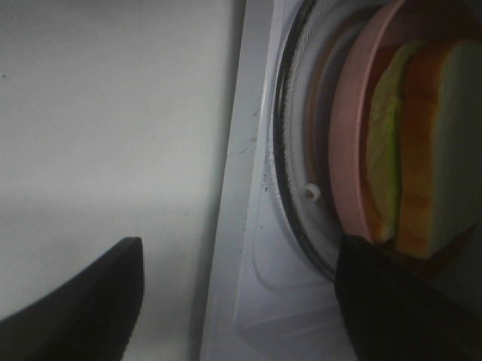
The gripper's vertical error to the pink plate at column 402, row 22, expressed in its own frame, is 7.2 cm up.
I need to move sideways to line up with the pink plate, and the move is 11.6 cm right.
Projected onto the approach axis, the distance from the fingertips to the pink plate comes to 17.9 cm.
